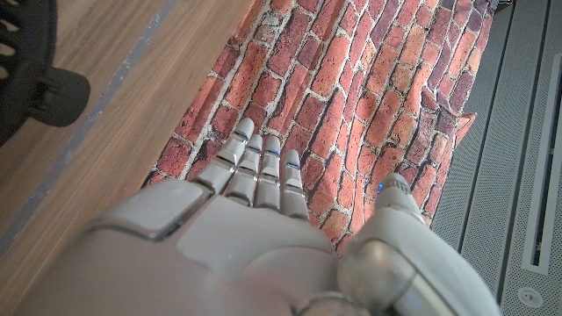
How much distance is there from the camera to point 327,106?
564 millimetres

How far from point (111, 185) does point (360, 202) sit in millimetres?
625

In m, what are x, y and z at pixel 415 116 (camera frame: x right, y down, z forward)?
(0.436, -0.149, 0.647)

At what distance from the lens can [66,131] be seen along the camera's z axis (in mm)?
203

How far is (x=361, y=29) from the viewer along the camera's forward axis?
0.64 m

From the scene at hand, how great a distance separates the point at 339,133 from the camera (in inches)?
23.08

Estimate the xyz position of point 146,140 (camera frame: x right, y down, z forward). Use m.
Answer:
(-0.264, -0.042, 0.372)

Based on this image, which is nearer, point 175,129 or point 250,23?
point 175,129

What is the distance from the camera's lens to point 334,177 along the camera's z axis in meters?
0.57

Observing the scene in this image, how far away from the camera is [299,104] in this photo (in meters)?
0.56

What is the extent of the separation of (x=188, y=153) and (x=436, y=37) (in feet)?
3.13

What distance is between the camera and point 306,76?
0.56 metres

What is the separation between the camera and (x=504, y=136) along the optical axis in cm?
126.0

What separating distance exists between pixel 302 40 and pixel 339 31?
4.52 inches

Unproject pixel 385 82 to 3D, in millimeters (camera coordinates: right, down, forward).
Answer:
(352, -265, 676)

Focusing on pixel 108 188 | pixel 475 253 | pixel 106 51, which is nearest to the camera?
pixel 106 51

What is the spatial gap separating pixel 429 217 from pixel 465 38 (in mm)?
683

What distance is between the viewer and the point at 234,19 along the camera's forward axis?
51.1cm

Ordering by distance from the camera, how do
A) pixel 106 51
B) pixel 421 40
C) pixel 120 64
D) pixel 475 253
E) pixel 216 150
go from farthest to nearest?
pixel 475 253 > pixel 421 40 > pixel 216 150 > pixel 120 64 > pixel 106 51

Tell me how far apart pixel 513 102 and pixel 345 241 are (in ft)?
5.35

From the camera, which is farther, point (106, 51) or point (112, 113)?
point (112, 113)

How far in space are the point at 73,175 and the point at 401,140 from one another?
775 millimetres

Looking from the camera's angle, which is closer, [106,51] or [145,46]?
[106,51]
